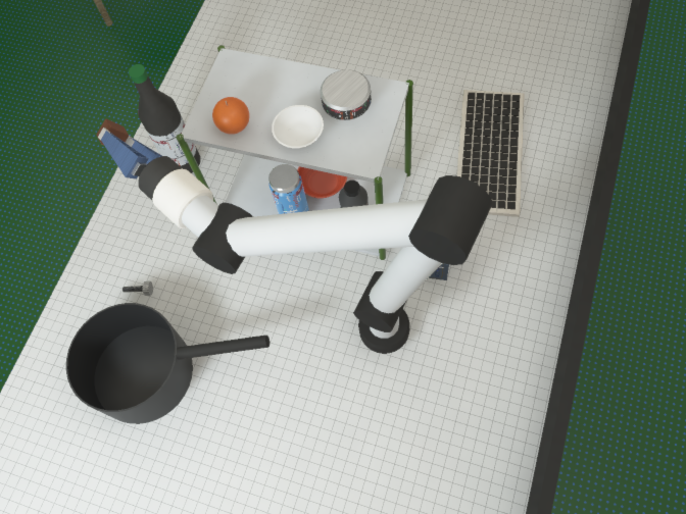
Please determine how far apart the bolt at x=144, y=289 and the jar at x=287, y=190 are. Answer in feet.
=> Roughly 1.2 feet
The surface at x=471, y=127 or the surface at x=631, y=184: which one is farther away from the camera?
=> The surface at x=631, y=184
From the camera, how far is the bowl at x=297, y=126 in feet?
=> Roughly 3.8 feet
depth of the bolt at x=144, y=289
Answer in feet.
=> Roughly 4.5 feet
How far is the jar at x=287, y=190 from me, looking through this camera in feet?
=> Roughly 4.2 feet
